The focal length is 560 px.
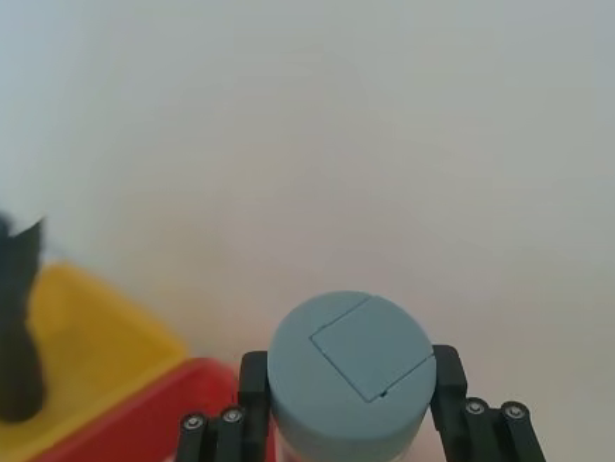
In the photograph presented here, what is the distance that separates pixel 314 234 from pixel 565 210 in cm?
19.3

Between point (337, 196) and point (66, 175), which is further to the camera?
point (66, 175)

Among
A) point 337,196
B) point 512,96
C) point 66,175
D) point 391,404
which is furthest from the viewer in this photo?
point 66,175

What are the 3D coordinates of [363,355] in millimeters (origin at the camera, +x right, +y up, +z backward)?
(16, -36, -160)

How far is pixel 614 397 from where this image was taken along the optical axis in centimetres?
31.8

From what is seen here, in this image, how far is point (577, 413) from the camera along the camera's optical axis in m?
0.337

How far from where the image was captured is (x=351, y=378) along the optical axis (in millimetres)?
156

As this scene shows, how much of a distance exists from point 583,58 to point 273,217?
258 mm

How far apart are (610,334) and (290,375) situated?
0.232m

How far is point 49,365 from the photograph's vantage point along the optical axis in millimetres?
411

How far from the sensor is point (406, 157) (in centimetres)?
36.0

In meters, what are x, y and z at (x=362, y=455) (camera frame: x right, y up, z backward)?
(0.015, -0.062, -0.151)

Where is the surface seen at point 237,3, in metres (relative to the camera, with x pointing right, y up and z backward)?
(-0.051, 0.166, -0.410)

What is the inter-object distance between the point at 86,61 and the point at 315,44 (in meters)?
0.261

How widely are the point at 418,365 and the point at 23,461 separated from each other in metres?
0.233

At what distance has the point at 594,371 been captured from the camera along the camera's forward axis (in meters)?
0.320

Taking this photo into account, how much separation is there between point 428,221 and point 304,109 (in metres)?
0.122

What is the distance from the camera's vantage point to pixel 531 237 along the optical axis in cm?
31.9

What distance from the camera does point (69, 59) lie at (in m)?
0.540

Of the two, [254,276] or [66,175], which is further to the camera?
[66,175]

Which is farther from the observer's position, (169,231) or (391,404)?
(169,231)

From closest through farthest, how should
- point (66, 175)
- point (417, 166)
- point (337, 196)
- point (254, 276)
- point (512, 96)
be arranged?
point (512, 96) < point (417, 166) < point (337, 196) < point (254, 276) < point (66, 175)

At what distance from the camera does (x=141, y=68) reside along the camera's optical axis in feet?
1.601
